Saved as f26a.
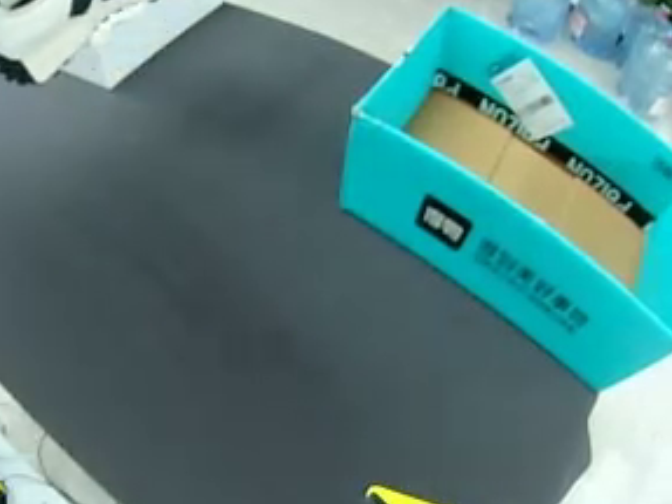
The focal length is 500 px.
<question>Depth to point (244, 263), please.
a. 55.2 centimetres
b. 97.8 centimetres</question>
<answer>a. 55.2 centimetres</answer>
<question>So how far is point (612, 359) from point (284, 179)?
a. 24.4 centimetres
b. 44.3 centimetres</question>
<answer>b. 44.3 centimetres</answer>
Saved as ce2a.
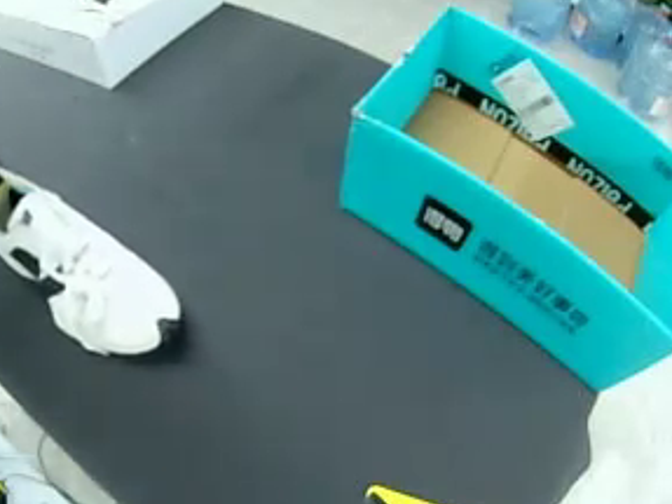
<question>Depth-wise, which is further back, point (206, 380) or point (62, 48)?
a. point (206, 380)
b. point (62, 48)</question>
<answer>b. point (62, 48)</answer>
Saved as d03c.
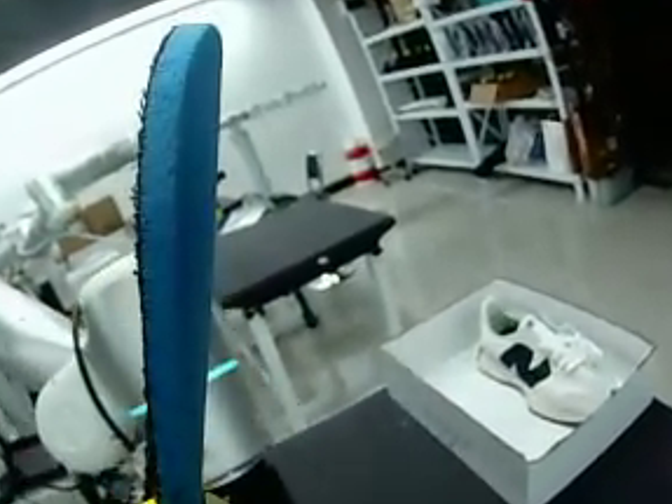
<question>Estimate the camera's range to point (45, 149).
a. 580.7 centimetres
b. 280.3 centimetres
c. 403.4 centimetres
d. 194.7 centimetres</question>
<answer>c. 403.4 centimetres</answer>
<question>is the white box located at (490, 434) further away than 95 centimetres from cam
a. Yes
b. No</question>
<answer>b. No</answer>
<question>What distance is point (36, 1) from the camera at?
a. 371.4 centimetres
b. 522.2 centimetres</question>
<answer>a. 371.4 centimetres</answer>
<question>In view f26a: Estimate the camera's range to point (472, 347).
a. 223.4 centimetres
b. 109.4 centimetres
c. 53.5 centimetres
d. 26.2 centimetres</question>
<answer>c. 53.5 centimetres</answer>
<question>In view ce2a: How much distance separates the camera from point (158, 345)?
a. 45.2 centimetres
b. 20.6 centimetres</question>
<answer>a. 45.2 centimetres</answer>
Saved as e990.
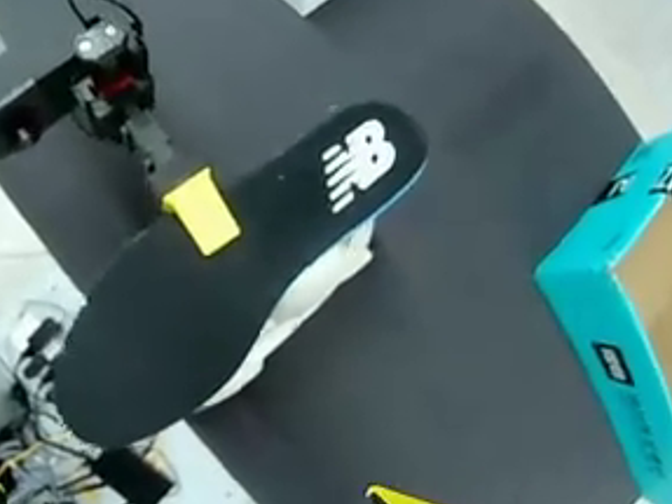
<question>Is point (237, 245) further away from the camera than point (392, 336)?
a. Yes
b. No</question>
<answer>b. No</answer>
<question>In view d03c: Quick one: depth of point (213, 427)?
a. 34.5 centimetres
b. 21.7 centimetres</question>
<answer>a. 34.5 centimetres</answer>
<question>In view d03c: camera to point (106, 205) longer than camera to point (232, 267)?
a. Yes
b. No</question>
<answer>a. Yes</answer>
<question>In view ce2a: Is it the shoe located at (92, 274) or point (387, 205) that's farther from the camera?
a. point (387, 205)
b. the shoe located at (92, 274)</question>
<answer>a. point (387, 205)</answer>
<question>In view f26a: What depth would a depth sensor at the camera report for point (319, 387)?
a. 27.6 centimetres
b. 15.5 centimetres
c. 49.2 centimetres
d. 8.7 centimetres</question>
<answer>c. 49.2 centimetres</answer>
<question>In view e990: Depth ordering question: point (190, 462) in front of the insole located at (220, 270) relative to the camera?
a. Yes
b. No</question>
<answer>b. No</answer>
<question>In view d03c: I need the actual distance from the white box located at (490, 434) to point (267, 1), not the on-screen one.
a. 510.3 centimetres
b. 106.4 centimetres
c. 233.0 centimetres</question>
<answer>a. 510.3 centimetres</answer>
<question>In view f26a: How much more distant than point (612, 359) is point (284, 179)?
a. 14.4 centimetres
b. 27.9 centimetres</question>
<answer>a. 14.4 centimetres</answer>
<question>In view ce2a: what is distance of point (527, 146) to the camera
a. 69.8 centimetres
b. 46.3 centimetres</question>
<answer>a. 69.8 centimetres</answer>
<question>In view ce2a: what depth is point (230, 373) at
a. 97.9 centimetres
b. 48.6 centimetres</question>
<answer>b. 48.6 centimetres</answer>
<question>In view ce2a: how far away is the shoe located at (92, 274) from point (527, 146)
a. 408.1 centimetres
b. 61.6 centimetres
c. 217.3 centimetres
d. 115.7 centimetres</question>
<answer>b. 61.6 centimetres</answer>
